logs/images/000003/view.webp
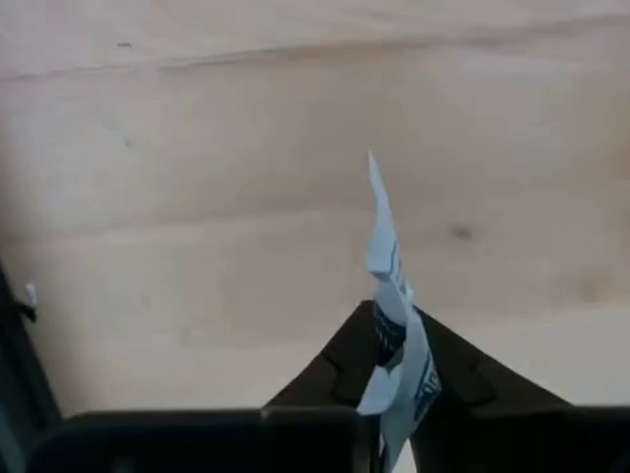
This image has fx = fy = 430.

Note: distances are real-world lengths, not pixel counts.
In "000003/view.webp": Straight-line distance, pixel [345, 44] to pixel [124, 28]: 0.06 m.
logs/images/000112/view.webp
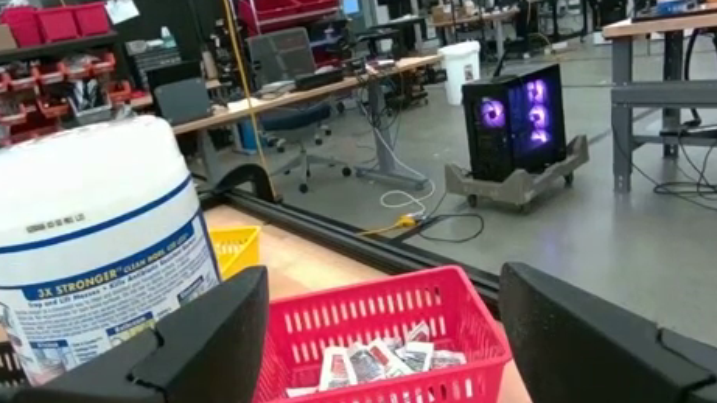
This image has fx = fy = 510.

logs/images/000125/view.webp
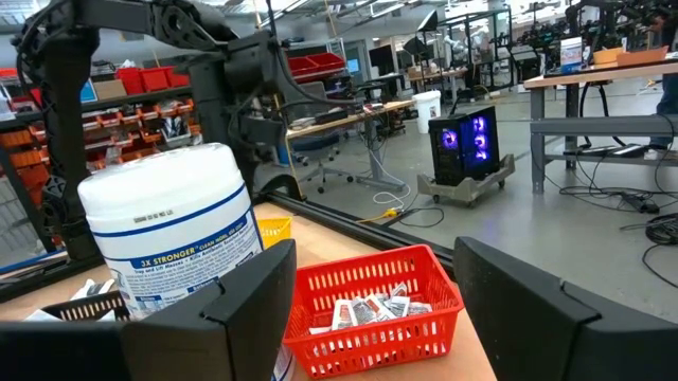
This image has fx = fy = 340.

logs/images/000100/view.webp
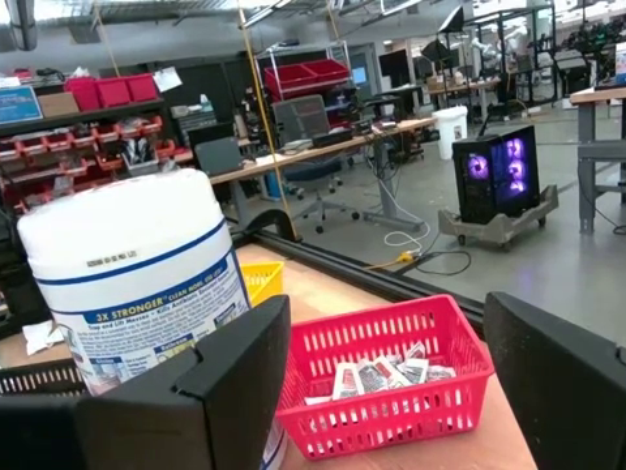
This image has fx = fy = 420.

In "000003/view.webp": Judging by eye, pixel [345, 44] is 0.12 m from the camera.
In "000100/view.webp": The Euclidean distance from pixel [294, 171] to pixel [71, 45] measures 2.89 m.
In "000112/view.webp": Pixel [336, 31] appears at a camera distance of 3.35 m.
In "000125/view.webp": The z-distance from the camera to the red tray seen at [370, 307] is 0.33 m.
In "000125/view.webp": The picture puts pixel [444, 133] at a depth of 2.32 m.
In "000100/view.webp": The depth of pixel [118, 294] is 0.18 m.
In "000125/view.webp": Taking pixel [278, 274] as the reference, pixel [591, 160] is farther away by 1.97 m.
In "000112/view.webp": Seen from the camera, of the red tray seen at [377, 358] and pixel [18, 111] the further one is pixel [18, 111].
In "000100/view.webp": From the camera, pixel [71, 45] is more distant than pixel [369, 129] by 1.53 m.
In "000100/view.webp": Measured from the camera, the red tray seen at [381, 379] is 0.32 m away.
